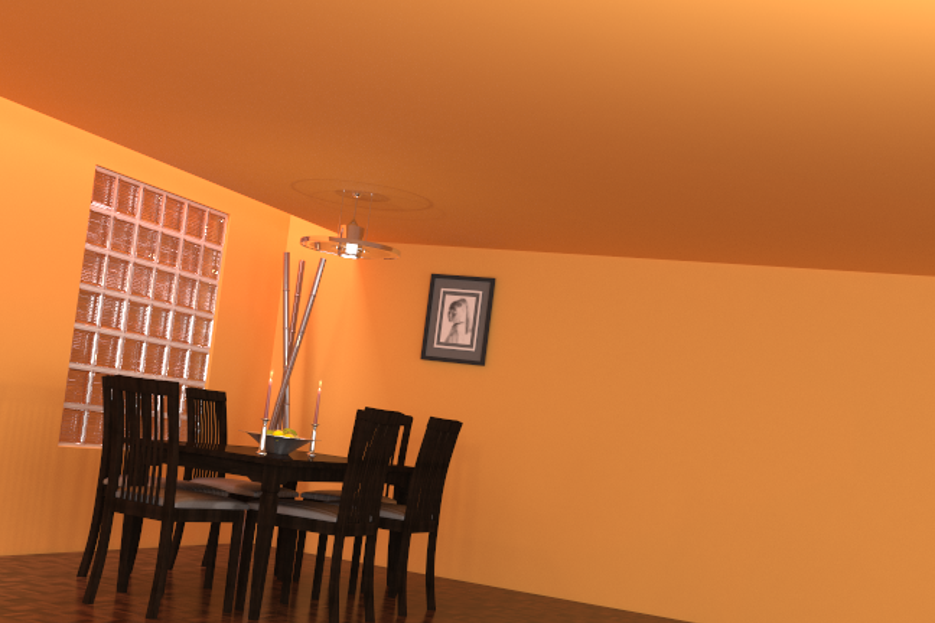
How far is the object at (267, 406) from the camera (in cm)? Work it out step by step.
Opposite edges: (270, 372), (261, 454)
Physical span ~ 31.4 cm
Span in the image = sqrt((270 - 261)**2 + (454 - 372)**2) = 82 px
Focal length ~ 1280 px
Depth = focal length * physical span / span in the image = 1280 * 31.4 / 82 = 490.1 cm
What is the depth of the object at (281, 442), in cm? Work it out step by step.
Opposite edges: (254, 442), (309, 442)
Physical span ~ 22.1 cm
Span in the image = 309 - 254 = 55 px
Depth = focal length * physical span / span in the image = 1280 * 22.1 / 55 = 514.3 cm
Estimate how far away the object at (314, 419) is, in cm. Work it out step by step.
Opposite edges: (321, 381), (311, 456)
Physical span ~ 32.2 cm
Span in the image = sqrt((321 - 311)**2 + (456 - 381)**2) = 76 px
Depth = focal length * physical span / span in the image = 1280 * 32.2 / 76 = 542.3 cm
